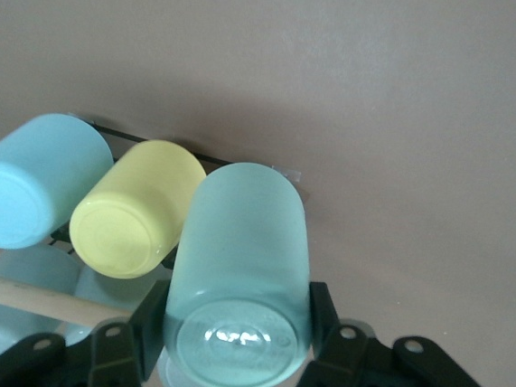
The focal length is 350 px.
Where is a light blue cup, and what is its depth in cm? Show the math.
Pixel: (33, 176)
Edges: (2, 139), (64, 222)
Apparent span = sqrt((64 - 2)^2 + (222 - 139)^2) = 104 px
Actual span: about 6.5 cm
Distance = focal length * actual span / apparent span = 350 * 6.5 / 104 = 21.9 cm
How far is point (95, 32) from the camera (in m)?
0.322
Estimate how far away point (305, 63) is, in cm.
32.3
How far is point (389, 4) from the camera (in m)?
0.307
